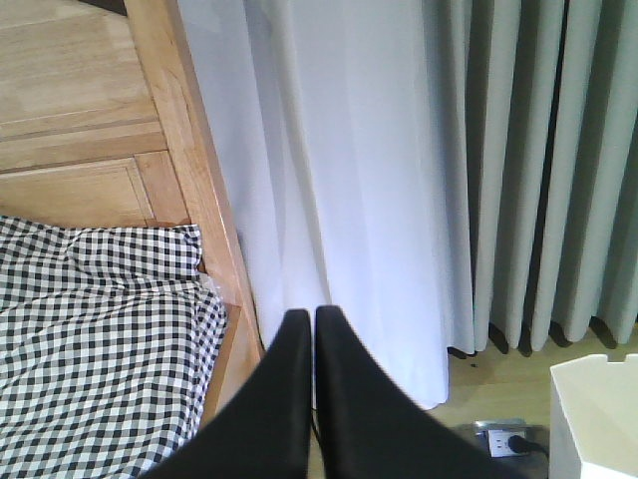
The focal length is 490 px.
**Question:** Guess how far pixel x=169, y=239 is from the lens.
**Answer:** 90.4 centimeters

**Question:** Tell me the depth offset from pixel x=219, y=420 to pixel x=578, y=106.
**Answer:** 89.4 centimeters

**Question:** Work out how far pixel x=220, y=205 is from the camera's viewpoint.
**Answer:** 90.4 centimeters

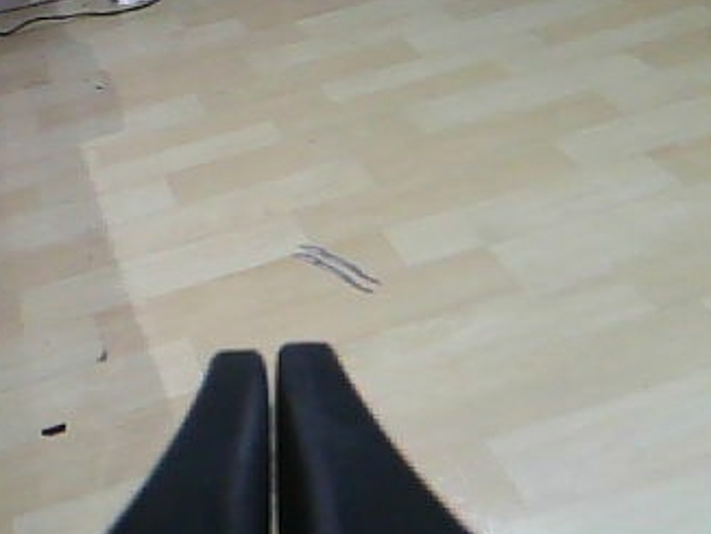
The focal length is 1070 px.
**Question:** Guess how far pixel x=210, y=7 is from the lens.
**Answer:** 274.1 centimeters

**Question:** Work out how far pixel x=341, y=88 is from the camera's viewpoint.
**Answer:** 226.5 centimeters

